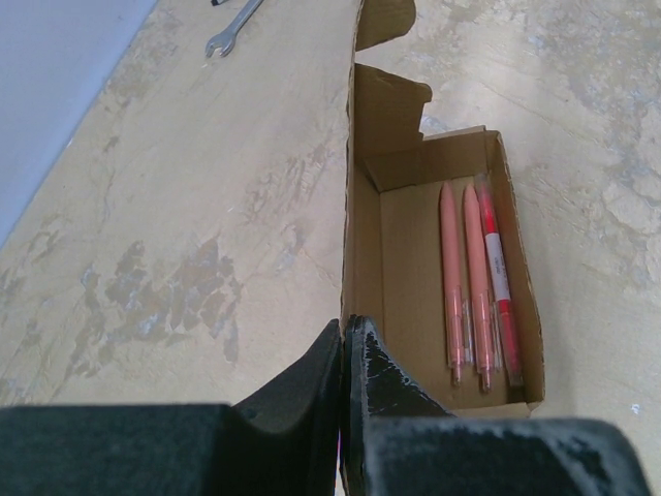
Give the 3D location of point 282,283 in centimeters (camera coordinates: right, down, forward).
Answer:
(-3.7, 2.8, 36.2)

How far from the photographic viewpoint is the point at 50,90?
56.9 cm

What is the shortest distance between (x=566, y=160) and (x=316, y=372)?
291 mm

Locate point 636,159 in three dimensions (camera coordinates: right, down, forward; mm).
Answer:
(216, -62, 292)

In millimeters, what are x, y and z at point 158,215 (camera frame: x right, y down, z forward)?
(-164, -31, 447)

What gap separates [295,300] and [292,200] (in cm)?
9.1

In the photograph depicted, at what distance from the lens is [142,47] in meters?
0.586

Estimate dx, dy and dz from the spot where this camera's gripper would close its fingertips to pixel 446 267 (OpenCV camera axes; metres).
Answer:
(0.074, -0.012, 0.157)

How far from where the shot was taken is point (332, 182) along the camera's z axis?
38.5 cm

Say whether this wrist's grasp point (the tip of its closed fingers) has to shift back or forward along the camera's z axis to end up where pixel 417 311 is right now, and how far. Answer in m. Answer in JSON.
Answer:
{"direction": "forward", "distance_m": 0.159}

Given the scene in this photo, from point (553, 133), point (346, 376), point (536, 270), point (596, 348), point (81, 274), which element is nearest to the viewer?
point (346, 376)

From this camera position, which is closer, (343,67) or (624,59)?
(624,59)

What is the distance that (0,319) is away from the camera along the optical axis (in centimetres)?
47.0

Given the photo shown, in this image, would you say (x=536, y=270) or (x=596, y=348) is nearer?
(x=596, y=348)

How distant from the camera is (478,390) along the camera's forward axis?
0.270 meters

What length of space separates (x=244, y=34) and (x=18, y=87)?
26.5cm

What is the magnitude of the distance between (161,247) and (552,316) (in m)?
0.338

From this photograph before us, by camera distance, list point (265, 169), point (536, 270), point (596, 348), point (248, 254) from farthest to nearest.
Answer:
point (265, 169) > point (248, 254) > point (536, 270) > point (596, 348)

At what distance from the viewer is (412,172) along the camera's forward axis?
33.2 cm

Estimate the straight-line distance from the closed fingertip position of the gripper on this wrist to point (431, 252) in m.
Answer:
0.187

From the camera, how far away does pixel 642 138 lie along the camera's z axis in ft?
0.974

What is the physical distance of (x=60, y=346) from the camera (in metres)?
0.424

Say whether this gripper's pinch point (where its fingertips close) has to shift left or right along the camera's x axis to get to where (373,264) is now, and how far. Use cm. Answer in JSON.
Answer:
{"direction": "right", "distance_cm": 2.3}

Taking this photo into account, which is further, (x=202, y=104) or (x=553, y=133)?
(x=202, y=104)

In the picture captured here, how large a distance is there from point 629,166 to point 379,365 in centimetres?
28.7

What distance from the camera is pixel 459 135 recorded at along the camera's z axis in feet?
0.969

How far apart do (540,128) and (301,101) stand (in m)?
0.225
